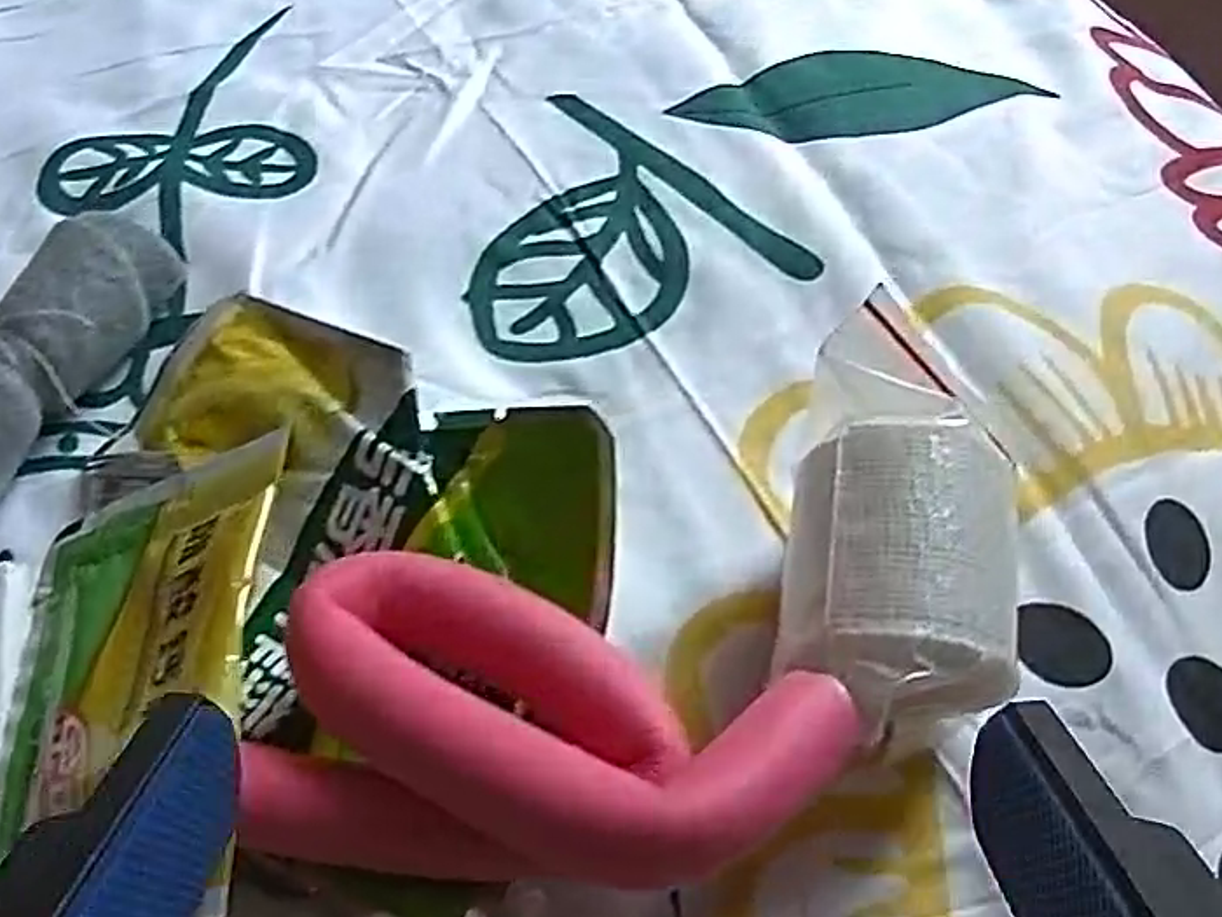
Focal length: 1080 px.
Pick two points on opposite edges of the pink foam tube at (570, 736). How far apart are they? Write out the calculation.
Real size: about 7.2 cm
Endpoints: (304, 698), (837, 775)
Size in the image = sqrt((837 - 304)^2 + (775 - 698)^2) = 539 px
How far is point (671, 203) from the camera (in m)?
0.240
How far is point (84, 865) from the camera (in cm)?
7.9
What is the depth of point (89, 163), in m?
0.240
